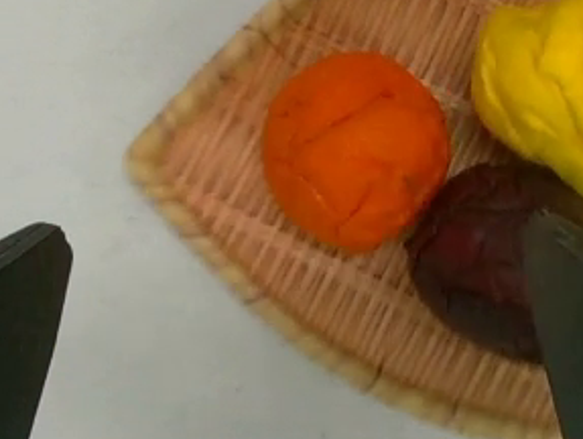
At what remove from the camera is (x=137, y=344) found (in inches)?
13.54

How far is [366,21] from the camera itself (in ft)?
0.983

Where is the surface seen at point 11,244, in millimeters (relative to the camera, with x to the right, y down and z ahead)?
(-45, 4, 132)

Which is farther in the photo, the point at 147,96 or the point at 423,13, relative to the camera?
the point at 147,96

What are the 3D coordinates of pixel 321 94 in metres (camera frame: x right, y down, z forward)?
(0.010, -0.040, 0.254)

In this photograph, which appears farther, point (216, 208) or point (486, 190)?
point (216, 208)

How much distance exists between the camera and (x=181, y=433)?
0.340 meters

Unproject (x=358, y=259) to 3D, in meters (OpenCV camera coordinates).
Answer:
(0.026, 0.015, 0.310)

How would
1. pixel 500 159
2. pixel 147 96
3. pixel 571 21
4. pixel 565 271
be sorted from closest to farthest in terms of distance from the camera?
pixel 565 271, pixel 571 21, pixel 500 159, pixel 147 96

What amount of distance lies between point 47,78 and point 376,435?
0.206m

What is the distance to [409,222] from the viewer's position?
0.857ft

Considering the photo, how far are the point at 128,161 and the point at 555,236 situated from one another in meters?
0.199

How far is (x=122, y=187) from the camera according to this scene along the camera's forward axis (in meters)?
0.345

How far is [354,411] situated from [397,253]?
2.61 inches

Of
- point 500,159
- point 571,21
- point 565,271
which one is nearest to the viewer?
point 565,271

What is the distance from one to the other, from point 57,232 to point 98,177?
207 millimetres

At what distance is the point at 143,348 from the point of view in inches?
13.52

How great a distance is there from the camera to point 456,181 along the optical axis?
0.851 feet

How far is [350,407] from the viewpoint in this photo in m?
0.324

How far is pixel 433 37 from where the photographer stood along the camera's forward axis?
301 millimetres

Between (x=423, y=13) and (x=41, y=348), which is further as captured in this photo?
(x=423, y=13)

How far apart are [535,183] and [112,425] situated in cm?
20.3
